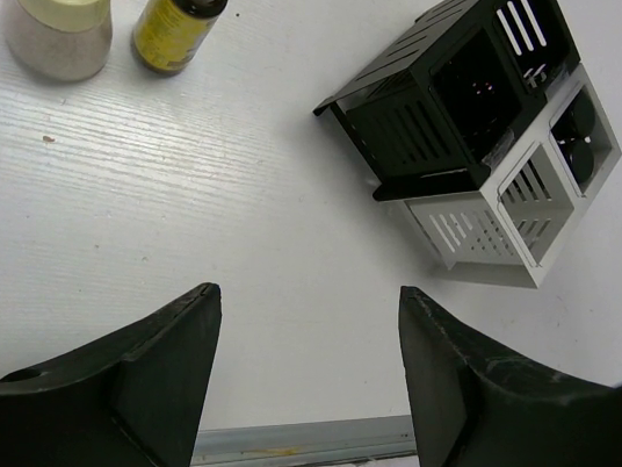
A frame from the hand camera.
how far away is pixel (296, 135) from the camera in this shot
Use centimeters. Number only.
41.2

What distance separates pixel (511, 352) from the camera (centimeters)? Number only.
8.7

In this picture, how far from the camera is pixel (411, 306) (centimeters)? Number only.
12.4

